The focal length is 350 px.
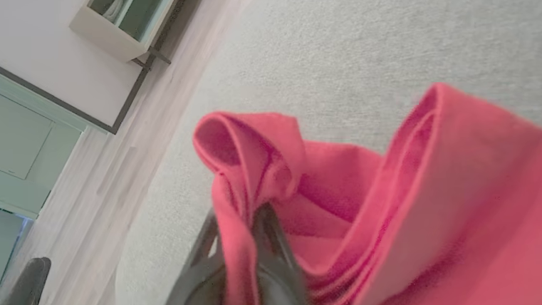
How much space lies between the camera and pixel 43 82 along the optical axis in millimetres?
1821

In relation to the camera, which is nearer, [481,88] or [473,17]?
[481,88]

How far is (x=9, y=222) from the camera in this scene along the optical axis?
237.8 cm

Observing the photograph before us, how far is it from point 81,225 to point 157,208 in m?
1.600

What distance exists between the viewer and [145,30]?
6.269 feet

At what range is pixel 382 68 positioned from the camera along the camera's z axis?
0.769ft

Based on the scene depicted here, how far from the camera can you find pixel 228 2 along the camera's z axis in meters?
1.703

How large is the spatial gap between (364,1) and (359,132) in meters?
0.125

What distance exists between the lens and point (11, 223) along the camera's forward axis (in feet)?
7.819

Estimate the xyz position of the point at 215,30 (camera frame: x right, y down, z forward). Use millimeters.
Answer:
(-263, -564, 1673)

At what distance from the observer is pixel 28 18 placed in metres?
1.765

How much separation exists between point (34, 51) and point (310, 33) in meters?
2.001

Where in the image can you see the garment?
(421, 255)

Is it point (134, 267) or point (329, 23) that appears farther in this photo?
point (134, 267)

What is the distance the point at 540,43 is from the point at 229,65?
329 millimetres

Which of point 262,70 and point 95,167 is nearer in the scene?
point 262,70

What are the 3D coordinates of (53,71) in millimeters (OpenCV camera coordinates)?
(-1187, -445, 1846)

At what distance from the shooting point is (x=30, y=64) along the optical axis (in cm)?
178.5
